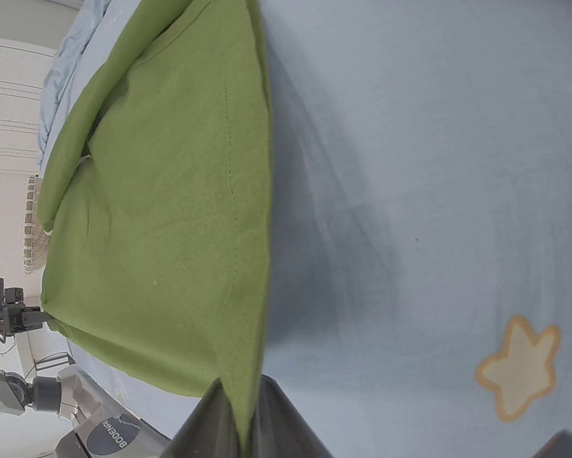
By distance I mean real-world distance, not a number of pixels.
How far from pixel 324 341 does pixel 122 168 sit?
0.18m

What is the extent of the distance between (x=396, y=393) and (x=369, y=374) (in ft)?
0.04

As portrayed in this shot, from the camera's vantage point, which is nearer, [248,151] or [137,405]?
[248,151]

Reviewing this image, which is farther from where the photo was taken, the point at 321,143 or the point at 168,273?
the point at 168,273

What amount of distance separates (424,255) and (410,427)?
0.224 feet

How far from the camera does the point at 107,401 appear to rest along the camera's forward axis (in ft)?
0.73

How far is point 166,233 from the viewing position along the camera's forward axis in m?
0.12

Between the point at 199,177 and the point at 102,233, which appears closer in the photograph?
the point at 199,177

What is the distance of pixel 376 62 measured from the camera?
0.09m

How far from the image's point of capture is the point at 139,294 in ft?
0.43

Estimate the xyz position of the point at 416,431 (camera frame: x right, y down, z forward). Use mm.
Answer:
(57, 76, 67)

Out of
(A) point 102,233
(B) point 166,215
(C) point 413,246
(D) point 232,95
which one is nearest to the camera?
(C) point 413,246

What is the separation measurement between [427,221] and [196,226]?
0.325 feet

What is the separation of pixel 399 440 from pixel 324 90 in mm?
150

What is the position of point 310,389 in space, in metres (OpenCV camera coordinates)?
(0.014, 0.071, 0.090)

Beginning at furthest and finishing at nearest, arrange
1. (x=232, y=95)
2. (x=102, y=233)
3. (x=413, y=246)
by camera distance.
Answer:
(x=102, y=233) > (x=232, y=95) > (x=413, y=246)

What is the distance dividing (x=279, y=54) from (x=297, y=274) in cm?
11.0

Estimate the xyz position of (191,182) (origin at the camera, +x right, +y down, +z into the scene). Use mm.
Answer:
(-48, -25, 112)

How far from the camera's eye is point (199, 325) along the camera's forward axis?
0.346 feet

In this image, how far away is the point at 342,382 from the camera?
84 mm

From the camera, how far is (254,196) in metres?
0.09

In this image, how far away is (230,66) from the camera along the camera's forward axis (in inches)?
4.05

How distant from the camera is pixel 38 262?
1.132ft
